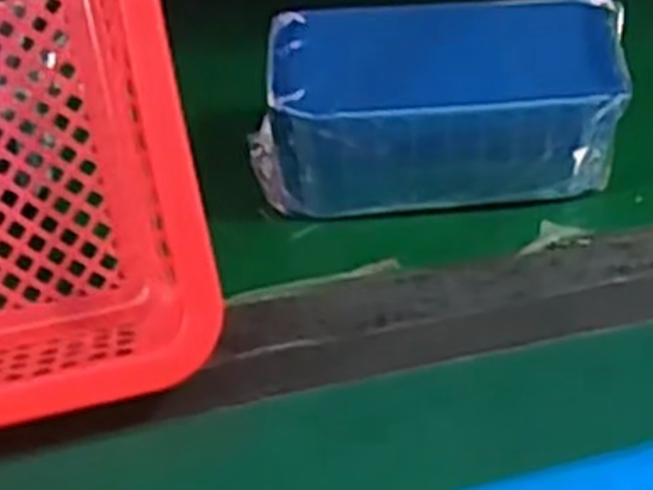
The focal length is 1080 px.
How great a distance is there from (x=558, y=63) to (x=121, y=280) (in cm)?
16.9

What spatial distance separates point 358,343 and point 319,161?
68mm

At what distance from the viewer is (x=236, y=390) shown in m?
0.351

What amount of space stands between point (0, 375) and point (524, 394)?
0.532 feet

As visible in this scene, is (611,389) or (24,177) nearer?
(611,389)

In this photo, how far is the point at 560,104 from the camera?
364 millimetres

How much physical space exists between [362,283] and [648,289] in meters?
0.099

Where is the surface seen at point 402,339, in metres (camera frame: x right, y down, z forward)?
(0.025, 0.032, 0.359)

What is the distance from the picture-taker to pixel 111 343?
1.143ft

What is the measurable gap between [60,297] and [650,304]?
0.202 meters

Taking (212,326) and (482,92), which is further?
(482,92)

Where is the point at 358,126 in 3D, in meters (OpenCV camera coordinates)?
(0.011, -0.039, 0.364)

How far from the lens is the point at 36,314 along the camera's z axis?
0.377 metres

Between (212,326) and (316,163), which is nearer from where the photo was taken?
(212,326)

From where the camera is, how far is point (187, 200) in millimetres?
325

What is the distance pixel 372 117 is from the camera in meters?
0.363

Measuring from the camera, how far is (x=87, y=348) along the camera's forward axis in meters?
0.347

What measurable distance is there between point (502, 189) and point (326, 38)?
8.3 centimetres

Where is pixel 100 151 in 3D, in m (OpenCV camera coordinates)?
(-0.077, -0.032, 0.381)

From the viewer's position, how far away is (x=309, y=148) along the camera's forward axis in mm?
379

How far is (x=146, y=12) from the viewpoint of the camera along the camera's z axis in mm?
324
